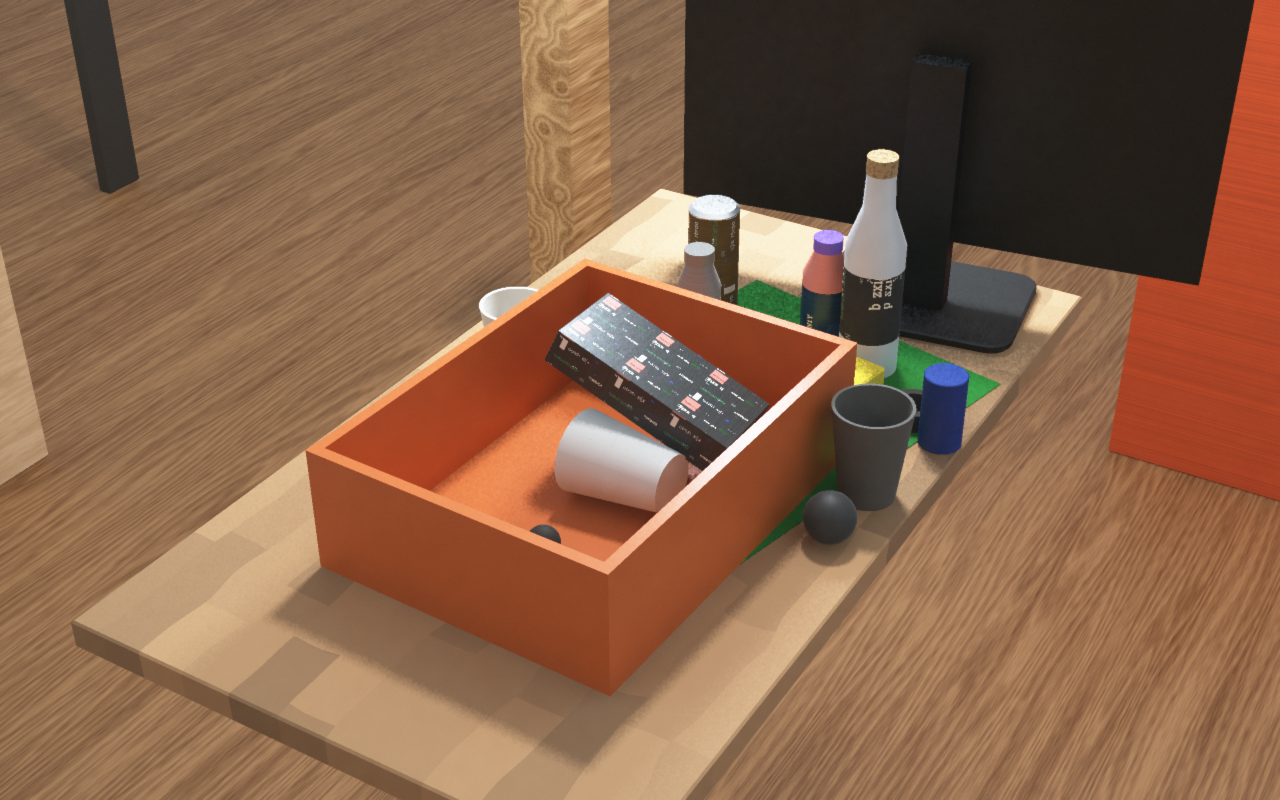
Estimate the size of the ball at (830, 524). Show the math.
Physical span ≈ 4.6 cm
Edge pixels: (830, 490), (830, 544)
Apparent span = 544 − 490 = 54 px
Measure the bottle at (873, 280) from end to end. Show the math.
Physical span ≈ 21.4 cm
Edge pixels: (867, 360), (883, 150)
Apparent span = √((883 − 867)² + (360 − 150)²) = 211 px
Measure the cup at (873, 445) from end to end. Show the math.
Physical span ≈ 11.3 cm
Edge pixels: (873, 384), (873, 510)
Apparent span = 510 − 384 = 126 px
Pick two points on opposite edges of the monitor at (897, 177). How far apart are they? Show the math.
Physical span ≈ 56.0 cm
Edge pixels: (684, 177), (1219, 177)
Apparent span = 1219 − 684 = 535 px
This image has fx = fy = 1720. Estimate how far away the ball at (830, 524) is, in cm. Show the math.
Distance = focal length × physical span / apparent span = 1720 × 4.6 / 54 = 146.5 cm
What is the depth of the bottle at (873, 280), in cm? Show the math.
Distance = focal length × physical span / apparent span = 1720 × 21.4 / 211 = 174.4 cm
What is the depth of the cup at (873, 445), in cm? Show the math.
Distance = focal length × physical span / apparent span = 1720 × 11.3 / 126 = 154.3 cm
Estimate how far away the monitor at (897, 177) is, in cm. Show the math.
Distance = focal length × physical span / apparent span = 1720 × 56.0 / 535 = 180.0 cm
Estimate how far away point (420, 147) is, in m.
4.39
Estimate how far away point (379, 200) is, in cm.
413.2
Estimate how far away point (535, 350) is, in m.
1.64
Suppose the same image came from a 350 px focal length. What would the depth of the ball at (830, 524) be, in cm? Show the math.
Distance = focal length × physical span / apparent span = 350 × 4.6 / 54 = 29.8 cm
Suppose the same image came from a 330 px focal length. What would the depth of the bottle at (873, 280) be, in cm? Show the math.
Distance = focal length × physical span / apparent span = 330 × 21.4 / 211 = 33.5 cm
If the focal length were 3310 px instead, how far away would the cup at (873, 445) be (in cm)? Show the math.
Distance = focal length × physical span / apparent span = 3310 × 11.3 / 126 = 296.8 cm
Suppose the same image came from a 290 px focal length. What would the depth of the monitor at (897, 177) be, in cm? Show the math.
Distance = focal length × physical span / apparent span = 290 × 56.0 / 535 = 30.4 cm
